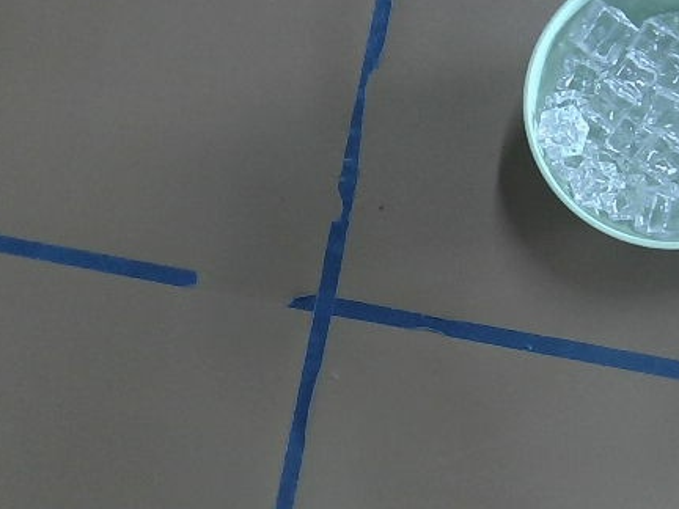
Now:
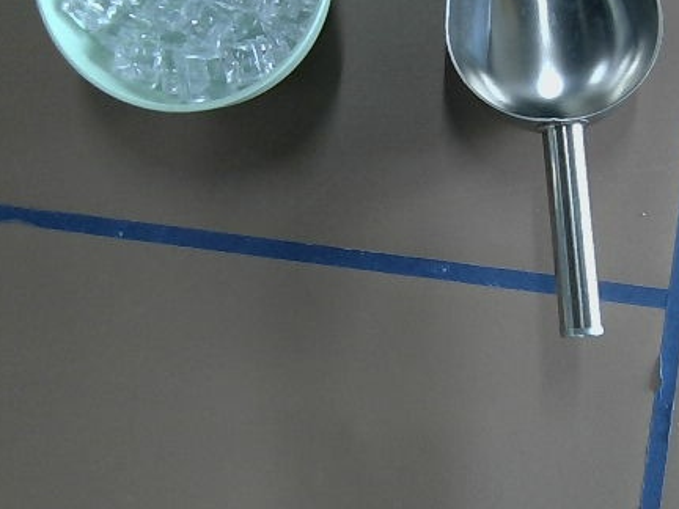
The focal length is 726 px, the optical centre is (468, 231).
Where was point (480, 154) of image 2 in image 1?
out of view
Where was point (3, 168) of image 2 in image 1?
[415, 276]
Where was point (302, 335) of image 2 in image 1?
out of view
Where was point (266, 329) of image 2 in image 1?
[671, 450]
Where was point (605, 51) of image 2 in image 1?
out of view
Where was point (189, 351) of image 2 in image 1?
[593, 467]
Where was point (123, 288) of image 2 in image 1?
[529, 400]
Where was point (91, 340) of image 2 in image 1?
[495, 450]
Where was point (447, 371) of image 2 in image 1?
out of view
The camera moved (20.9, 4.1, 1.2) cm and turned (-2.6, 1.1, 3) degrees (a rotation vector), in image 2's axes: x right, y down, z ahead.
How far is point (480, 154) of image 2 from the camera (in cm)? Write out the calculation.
In image 1: out of view, so can't triangulate
Estimated depth ≈ 37.1 cm
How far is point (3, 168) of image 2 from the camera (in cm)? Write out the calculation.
In image 1: (415, 276)
Lens distortion: small
Corrected for the turn = (415, 276) rotated by (2.6, -1.1, -3) degrees = (403, 246)
Shift in x = 403 − 3 = 400 px
Pixels from centre = 403 − 468 = -65 px
Depth = (focal length × move right − pixels from centre × move ahead) ÷ shift = (726 × 20.9 − (-65) × 1.2) ÷ 400 = (15173.4 − (-78)) ÷ 400 = 15251.4 ÷ 400 = 38.1 cm
